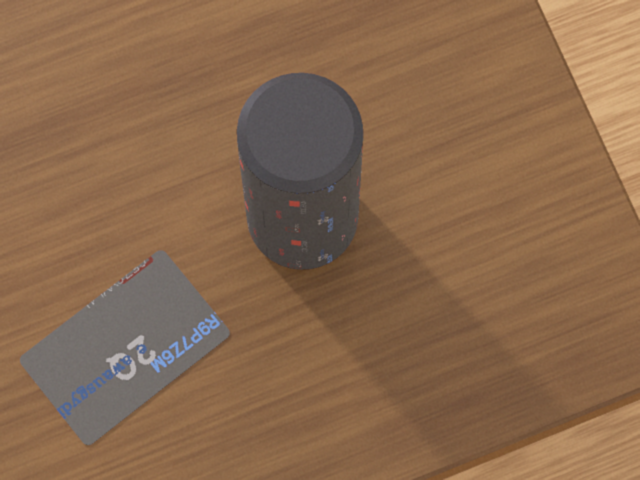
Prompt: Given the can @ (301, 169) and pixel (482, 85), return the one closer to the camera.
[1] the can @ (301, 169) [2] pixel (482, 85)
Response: [1] the can @ (301, 169)

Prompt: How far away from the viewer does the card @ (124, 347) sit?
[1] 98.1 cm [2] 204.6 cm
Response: [1] 98.1 cm

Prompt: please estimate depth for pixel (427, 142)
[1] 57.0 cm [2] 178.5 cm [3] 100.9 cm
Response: [3] 100.9 cm

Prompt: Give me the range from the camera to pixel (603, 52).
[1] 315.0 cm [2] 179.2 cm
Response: [2] 179.2 cm

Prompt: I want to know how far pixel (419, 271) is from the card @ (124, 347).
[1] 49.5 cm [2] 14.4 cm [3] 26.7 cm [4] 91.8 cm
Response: [2] 14.4 cm

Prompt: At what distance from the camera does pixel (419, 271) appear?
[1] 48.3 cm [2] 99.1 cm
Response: [2] 99.1 cm

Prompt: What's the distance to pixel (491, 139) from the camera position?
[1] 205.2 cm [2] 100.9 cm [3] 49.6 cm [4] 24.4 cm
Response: [2] 100.9 cm

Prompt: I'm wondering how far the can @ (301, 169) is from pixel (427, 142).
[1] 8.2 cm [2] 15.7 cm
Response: [2] 15.7 cm

